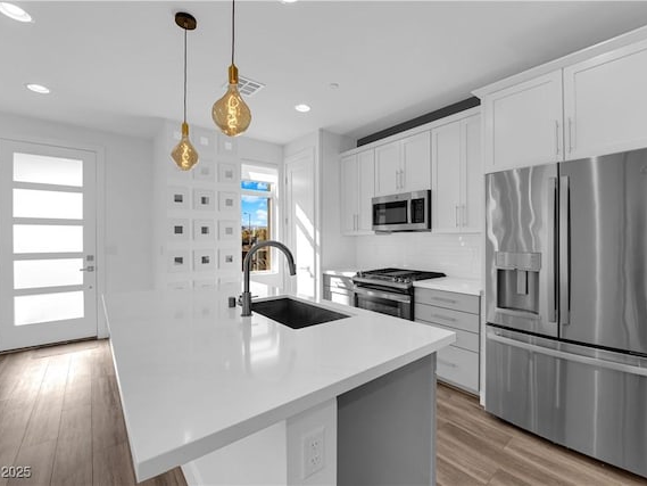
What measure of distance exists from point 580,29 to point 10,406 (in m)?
4.88

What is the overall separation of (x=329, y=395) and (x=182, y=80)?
2936 mm

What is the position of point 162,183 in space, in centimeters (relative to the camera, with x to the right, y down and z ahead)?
(-191, -70, 393)

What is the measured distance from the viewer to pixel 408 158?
11.2ft

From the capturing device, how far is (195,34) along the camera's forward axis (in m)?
2.19

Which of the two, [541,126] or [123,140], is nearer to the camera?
[541,126]

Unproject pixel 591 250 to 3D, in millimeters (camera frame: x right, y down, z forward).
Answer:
(1549, 45, 1852)

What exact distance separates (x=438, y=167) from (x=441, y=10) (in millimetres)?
1426

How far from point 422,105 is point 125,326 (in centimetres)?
317

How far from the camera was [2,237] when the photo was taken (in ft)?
12.1

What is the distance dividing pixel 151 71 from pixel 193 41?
2.13ft

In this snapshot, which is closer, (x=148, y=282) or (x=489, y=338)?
(x=489, y=338)

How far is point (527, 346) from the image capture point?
2125 mm

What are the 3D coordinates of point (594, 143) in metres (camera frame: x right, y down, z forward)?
(1.59, -0.58, 1.89)

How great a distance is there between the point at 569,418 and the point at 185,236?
3.85 meters

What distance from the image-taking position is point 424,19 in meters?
2.02

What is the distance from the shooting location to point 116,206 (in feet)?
14.2

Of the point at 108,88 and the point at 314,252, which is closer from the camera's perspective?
the point at 108,88

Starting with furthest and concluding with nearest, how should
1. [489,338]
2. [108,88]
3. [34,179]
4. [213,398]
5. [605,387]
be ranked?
[34,179] > [108,88] > [489,338] > [605,387] > [213,398]

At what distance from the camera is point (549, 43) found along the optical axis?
2.23m

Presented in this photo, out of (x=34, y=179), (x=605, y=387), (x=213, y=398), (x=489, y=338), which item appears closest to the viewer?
(x=213, y=398)

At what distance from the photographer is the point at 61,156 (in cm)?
399

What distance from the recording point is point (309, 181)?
14.0ft
